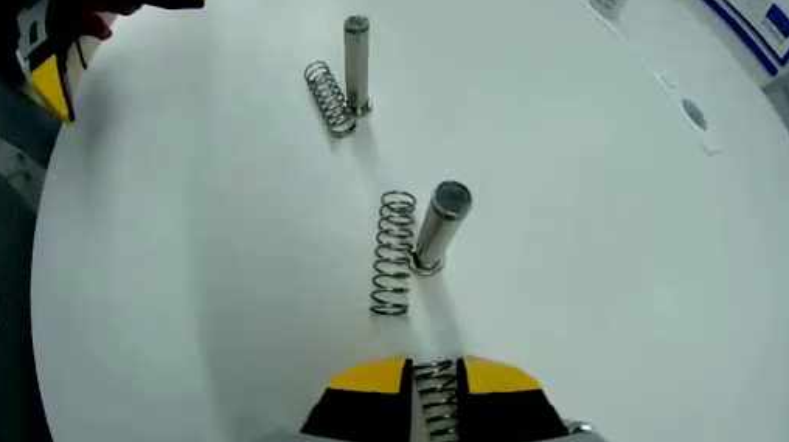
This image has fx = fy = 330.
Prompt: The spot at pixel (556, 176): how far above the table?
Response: 0.0 centimeters

